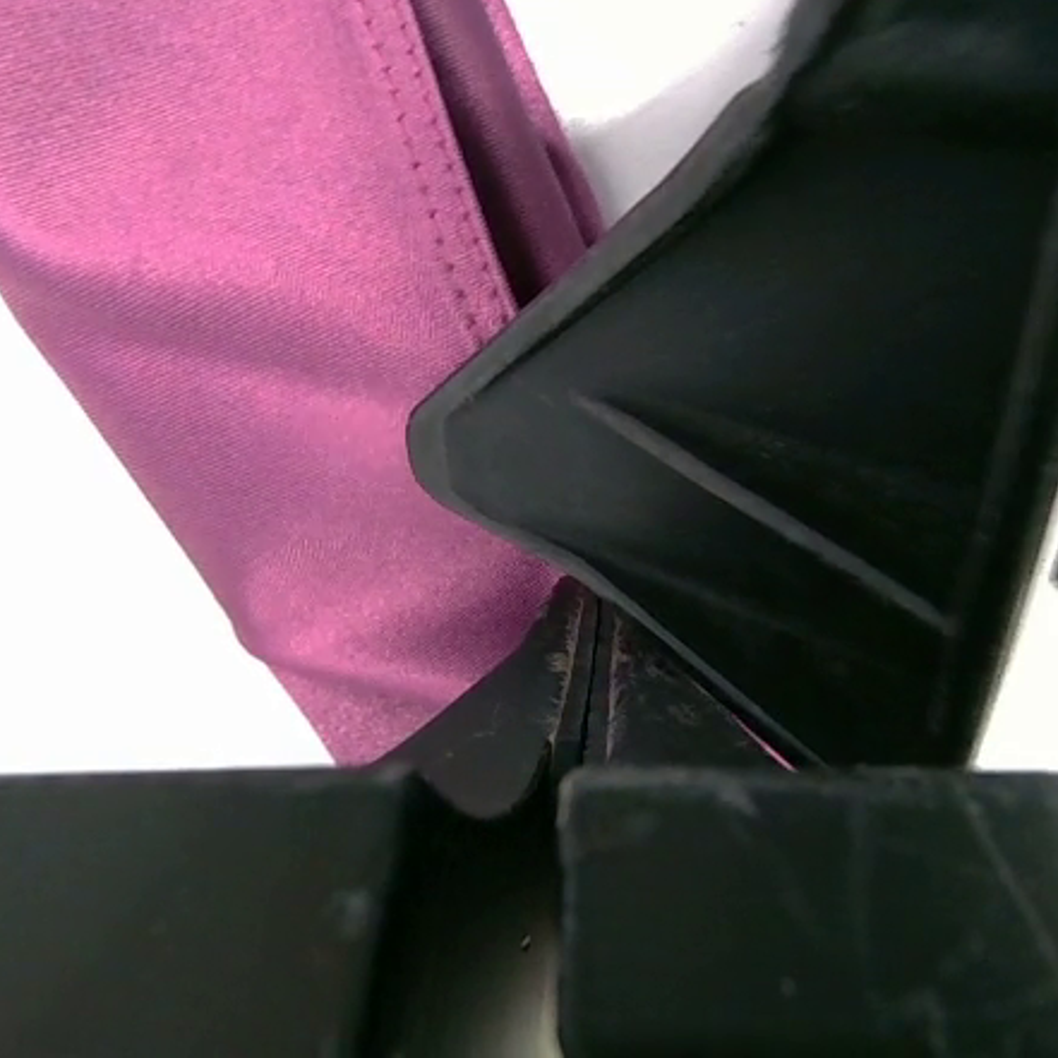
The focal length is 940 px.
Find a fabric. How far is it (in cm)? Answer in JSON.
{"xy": [181, 121], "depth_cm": 13.7}
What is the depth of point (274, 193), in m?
0.14
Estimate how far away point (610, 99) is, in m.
0.16
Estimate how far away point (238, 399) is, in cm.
14.9
